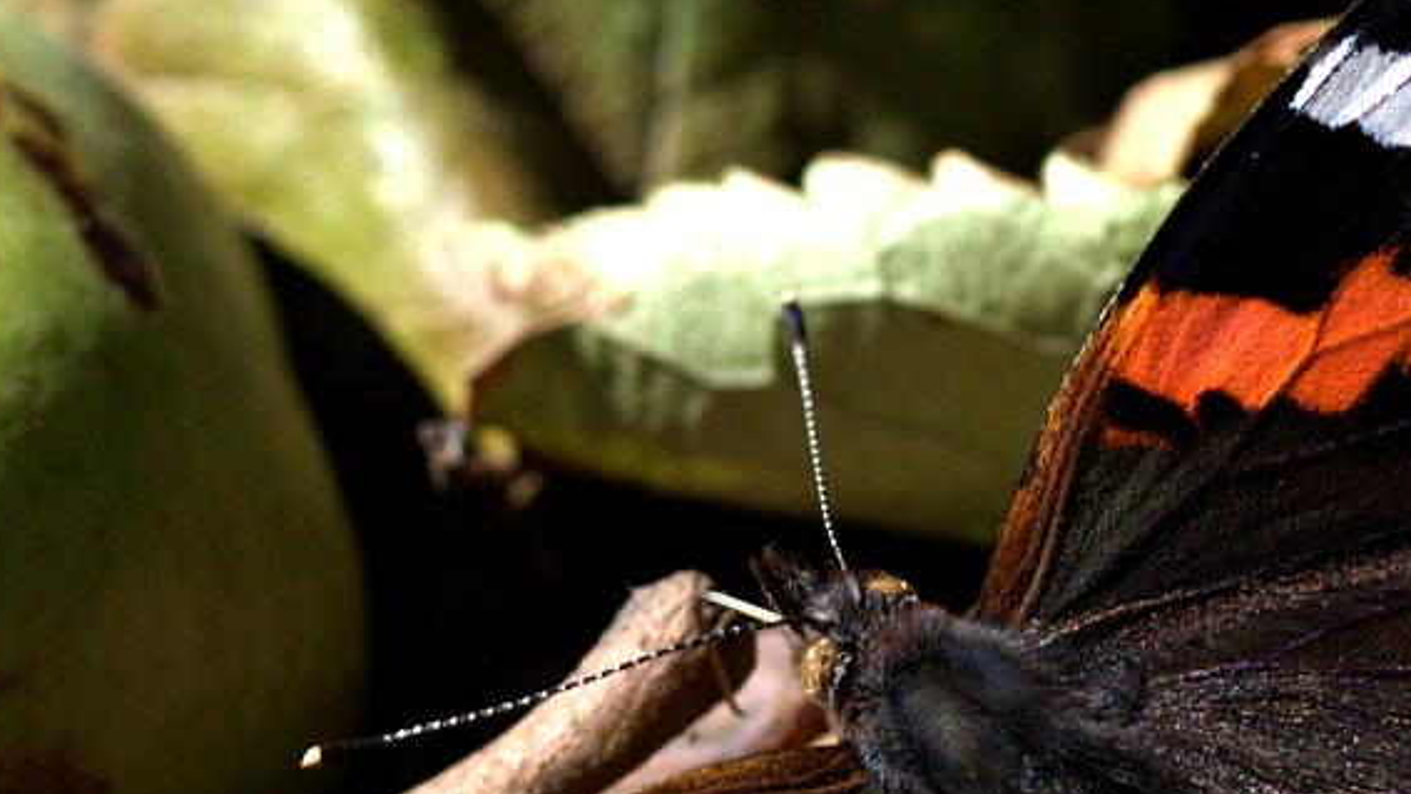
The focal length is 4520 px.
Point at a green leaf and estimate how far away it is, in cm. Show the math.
Location: (879, 332)
Endpoints: (479, 377), (1116, 287)
Size in the image = sqrt((1116 - 479)^2 + (377 - 287)^2) = 643 px
Physical size ≈ 2.1 cm
Distance from the camera = focal length * physical size / size in the image = 4520 * 2.1 / 643 = 14.8 cm
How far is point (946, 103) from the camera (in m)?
0.177
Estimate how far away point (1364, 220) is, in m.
0.133
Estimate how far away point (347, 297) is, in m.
0.165
